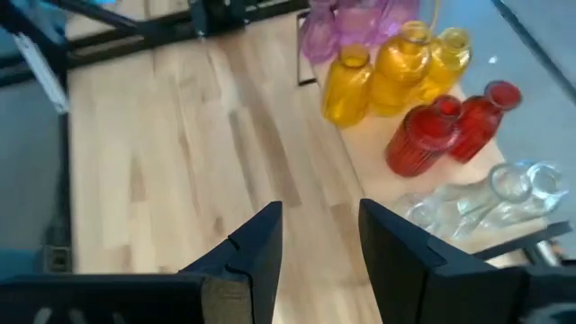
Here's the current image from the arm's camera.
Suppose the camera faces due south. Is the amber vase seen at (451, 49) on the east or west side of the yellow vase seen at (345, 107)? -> West.
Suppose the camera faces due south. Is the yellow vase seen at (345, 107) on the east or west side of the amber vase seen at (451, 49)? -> East.
